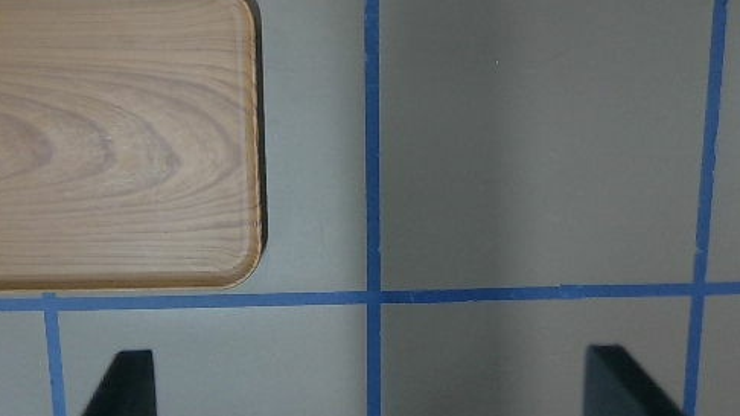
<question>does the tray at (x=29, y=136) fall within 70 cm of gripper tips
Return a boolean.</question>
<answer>true</answer>
